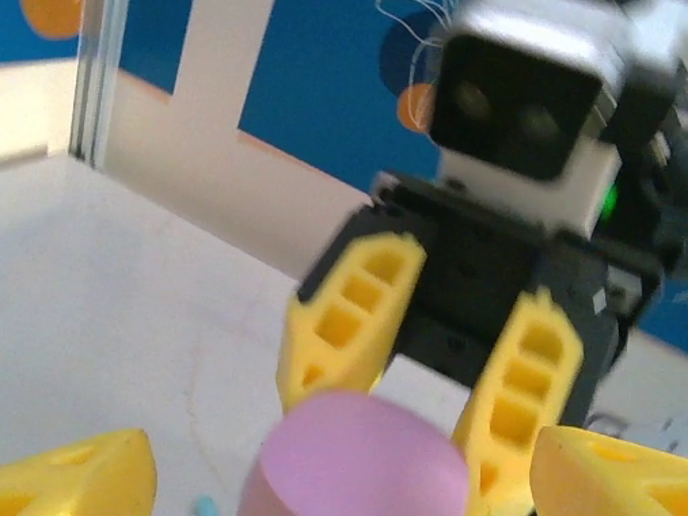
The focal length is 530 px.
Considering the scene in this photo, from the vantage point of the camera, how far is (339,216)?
0.753 m

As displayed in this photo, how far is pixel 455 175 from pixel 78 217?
2.001ft

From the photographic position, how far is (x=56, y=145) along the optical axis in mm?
803

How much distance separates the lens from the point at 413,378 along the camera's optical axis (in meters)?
0.640

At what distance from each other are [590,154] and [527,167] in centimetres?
2.1

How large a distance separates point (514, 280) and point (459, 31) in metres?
0.078

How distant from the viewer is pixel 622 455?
0.077 meters

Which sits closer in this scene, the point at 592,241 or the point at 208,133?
the point at 592,241

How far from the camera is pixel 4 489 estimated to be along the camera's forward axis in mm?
67

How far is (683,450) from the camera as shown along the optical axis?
1.201ft

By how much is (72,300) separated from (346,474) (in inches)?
20.82

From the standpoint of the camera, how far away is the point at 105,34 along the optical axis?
745 mm

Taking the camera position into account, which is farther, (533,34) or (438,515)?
(533,34)

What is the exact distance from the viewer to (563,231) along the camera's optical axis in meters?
0.168

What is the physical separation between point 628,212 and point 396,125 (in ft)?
1.551

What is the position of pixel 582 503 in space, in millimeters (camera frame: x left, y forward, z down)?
(-33, 73, 34)

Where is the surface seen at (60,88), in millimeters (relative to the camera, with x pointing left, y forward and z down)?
(409, 756, -244)

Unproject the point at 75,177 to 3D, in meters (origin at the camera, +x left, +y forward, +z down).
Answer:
(0.376, 0.736, -0.113)

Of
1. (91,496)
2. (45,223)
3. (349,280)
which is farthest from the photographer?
(45,223)

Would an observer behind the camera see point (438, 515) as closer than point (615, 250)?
Yes

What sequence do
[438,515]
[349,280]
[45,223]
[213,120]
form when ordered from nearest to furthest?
1. [438,515]
2. [349,280]
3. [45,223]
4. [213,120]

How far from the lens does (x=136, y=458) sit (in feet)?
0.275

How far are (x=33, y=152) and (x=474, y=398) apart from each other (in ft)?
2.690
